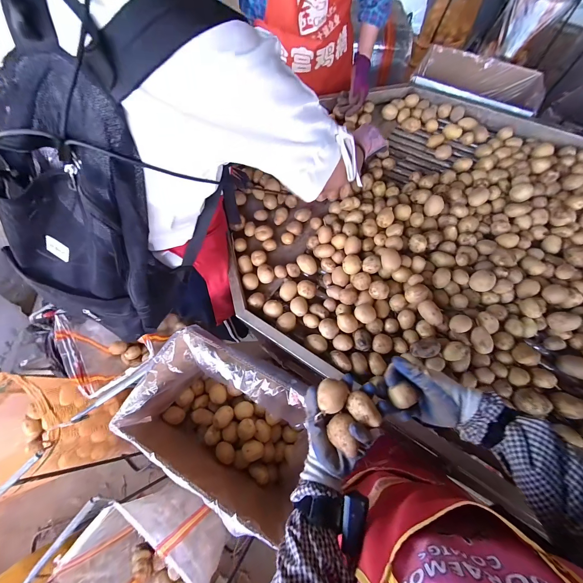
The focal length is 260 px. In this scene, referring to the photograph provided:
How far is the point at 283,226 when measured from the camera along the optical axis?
73.1cm

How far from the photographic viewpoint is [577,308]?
0.515 m

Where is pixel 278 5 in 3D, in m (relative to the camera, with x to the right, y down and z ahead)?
(-0.032, -0.707, 0.646)

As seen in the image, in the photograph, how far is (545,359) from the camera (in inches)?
21.31

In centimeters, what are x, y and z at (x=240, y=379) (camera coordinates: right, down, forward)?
(-10.7, 18.5, 55.0)

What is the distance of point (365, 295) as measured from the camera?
60.8 centimetres

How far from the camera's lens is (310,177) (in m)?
0.452

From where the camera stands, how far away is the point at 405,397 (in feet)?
1.319

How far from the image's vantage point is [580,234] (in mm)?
534

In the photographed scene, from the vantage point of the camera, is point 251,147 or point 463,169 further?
point 463,169

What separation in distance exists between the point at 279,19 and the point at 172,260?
27.04 inches

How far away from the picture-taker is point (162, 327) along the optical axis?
3.400ft

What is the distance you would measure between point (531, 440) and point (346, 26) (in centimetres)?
104.9

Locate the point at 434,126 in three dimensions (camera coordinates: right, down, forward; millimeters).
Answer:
(423, -488, 770)

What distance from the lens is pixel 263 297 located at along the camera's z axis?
642 mm

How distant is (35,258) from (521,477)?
759 millimetres

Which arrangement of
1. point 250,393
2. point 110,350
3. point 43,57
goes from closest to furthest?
point 43,57
point 250,393
point 110,350

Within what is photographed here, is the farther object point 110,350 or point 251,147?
point 110,350

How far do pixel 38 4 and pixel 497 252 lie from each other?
789mm

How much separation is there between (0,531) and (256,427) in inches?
49.81

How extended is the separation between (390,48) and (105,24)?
3.858ft

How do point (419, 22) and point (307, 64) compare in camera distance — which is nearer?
point (307, 64)

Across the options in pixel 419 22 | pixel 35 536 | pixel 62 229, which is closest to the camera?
pixel 62 229
